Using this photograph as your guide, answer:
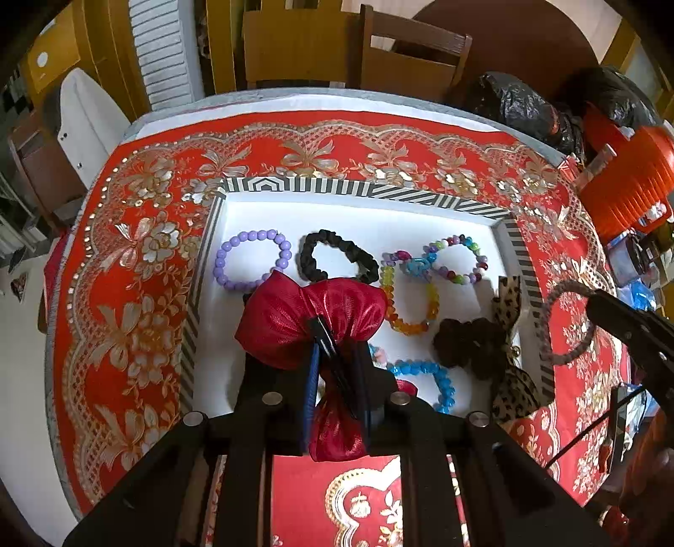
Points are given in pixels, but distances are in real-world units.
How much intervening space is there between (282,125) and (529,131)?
0.78 metres

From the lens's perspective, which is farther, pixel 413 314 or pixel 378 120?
pixel 378 120

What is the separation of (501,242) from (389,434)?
0.970 feet

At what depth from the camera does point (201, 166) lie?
0.27 metres

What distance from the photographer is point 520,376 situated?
0.567ft

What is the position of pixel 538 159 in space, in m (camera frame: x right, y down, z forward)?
(0.400, -0.244, 0.354)

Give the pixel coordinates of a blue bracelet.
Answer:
(426, 379)

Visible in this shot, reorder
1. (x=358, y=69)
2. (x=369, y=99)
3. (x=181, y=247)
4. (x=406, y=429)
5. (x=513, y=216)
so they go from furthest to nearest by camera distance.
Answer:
(x=358, y=69), (x=369, y=99), (x=513, y=216), (x=181, y=247), (x=406, y=429)

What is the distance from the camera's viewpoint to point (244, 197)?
0.797ft

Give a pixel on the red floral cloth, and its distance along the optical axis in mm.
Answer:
[127,303], 193 mm

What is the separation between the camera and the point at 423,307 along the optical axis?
0.23m

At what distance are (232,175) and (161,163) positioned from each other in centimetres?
12.4

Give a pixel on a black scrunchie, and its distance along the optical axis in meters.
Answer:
(337,261), 0.238 meters

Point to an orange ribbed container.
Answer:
(632, 185)

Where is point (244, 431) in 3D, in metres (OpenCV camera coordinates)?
(-0.027, 0.044, 0.064)

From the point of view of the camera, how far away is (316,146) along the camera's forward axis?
307mm

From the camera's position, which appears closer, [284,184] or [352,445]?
[352,445]

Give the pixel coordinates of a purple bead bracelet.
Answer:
(253, 261)

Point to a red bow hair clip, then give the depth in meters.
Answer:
(310, 313), 0.126 meters

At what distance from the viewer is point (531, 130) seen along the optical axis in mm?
550

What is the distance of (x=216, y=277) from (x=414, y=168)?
27.9 centimetres

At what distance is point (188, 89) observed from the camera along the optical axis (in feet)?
2.06

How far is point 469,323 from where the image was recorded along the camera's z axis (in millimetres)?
210
